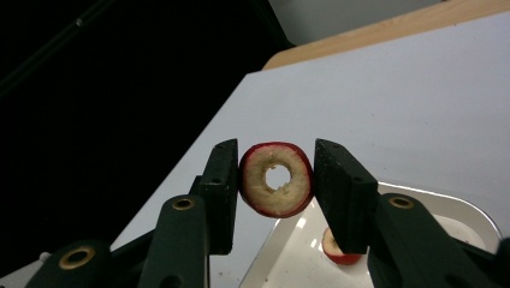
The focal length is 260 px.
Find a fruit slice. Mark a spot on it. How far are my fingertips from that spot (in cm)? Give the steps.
Where the fingertips would meet: at (275, 158), depth ≈ 11.2 cm
Fruit slice: at (280, 202), depth ≈ 8.0 cm
Forward = object depth - fingertip depth = 8.0 - 11.2 = -3.2 cm
Right of the fingertips ≈ -0.1 cm
Down from the fingertips ≈ 1.1 cm
Straight-line distance = √(forward² + right² + down²) = √((-3.2)² + (-0.1)² + 1.1²) = 3.4 cm
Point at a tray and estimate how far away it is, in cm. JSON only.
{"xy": [291, 264], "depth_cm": 22.4}
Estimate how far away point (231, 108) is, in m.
0.552
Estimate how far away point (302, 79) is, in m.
0.431
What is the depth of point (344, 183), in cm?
7.4
